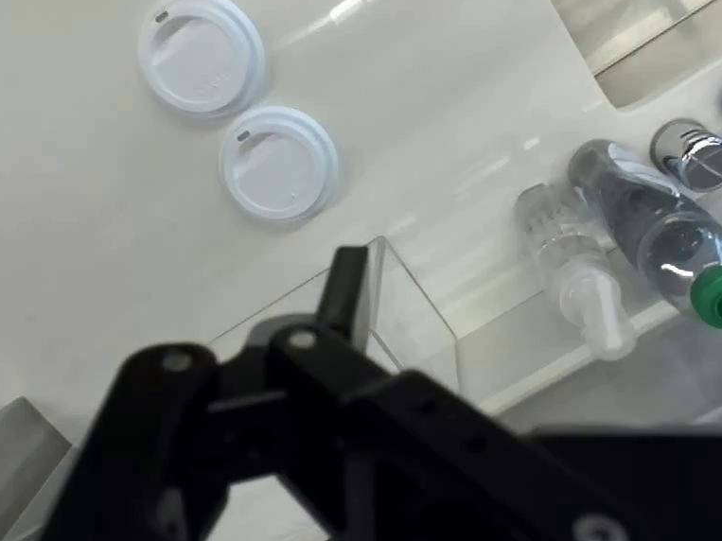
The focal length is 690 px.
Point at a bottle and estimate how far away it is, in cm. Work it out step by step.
Location: (582, 286)
Edges: (545, 287), (606, 258)
Span in the image = sqrt((606 - 545)^2 + (287 - 258)^2) = 68 px
Actual span: about 4.4 cm
Depth = focal length * actual span / span in the image = 690 * 4.4 / 68 = 44.6 cm
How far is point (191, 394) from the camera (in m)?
0.103
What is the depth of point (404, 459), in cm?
8.6
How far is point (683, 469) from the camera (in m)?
0.091
